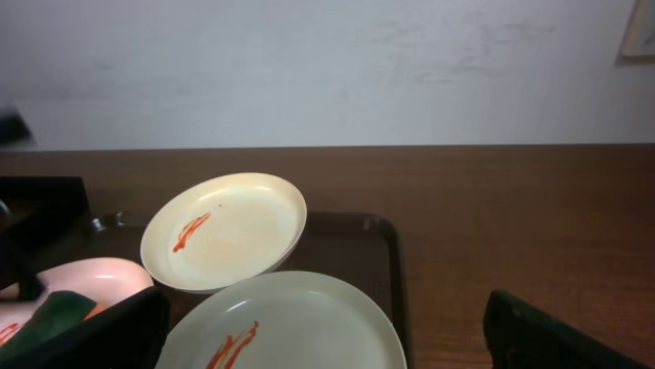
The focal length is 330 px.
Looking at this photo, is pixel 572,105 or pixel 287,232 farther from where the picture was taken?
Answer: pixel 572,105
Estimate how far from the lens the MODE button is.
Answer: no MODE button visible
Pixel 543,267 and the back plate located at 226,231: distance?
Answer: 34.3 cm
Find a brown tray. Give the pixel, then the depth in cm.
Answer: 353,253, 36.5 cm
